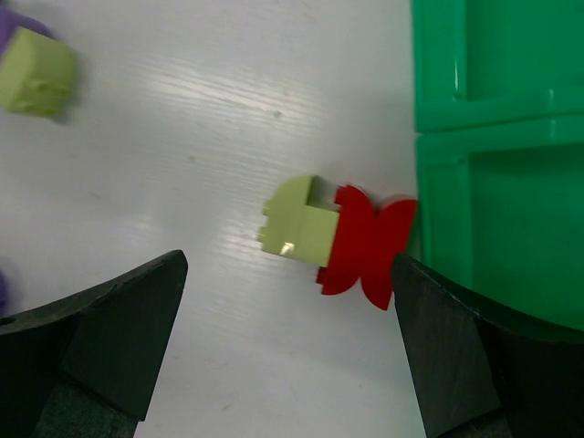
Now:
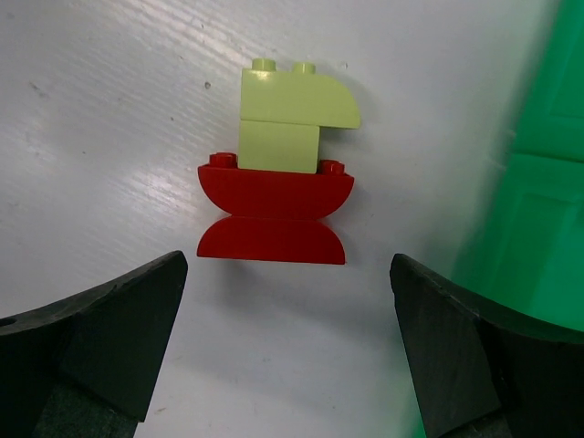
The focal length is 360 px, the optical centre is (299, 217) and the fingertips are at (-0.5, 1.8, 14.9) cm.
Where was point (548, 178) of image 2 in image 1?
[439, 149]
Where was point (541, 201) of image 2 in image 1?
[440, 169]
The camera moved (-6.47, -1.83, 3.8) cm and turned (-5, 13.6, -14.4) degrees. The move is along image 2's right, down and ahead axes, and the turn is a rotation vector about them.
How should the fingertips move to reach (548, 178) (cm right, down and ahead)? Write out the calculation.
In image 1: (439, 149)
Lens distortion: small
With the camera's turn undone = (439, 149) rotated by (5, -13.6, 14.4) degrees = (365, 147)
Shift in x = 365 - 548 = -183 px
Pixels from centre = 365 - 299 = 66 px
Depth = (focal length * move right - pixels from centre * move ahead) / shift = (360 * (-6.47) - 66 * 3.8) / (-183) = (-2329.2 - 250.8) / (-183) = -2580 / (-183) = 14.1 cm
Right of the camera: about 9.9 cm
Down from the camera: about -1.6 cm
Offset = (right, down, depth) - fingertips = (9.9, -1.6, 14.1) - (-0.5, 1.8, 14.9) = (10.4, -3.4, -0.8) cm
Would closing now pinch that exact spot? no
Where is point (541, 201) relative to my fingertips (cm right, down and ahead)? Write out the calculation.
In image 1: (440, 169)
Lens distortion: small
With the camera's turn undone = (440, 169) rotated by (5, -13.6, 14.4) degrees = (361, 165)
Shift in x = 361 - 541 = -180 px
Pixels from centre = 361 - 299 = 62 px
Depth = (focal length * move right - pixels from centre * move ahead) / shift = (360 * (-6.47) - 62 * 3.8) / (-180) = (-2329.2 - 235.6) / (-180) = -2564.8 / (-180) = 14.2 cm
Right of the camera: about 9.7 cm
Down from the camera: about -0.7 cm
Offset = (right, down, depth) - fingertips = (9.7, -0.7, 14.2) - (-0.5, 1.8, 14.9) = (10.2, -2.5, -0.7) cm
Would closing now pinch that exact spot? no
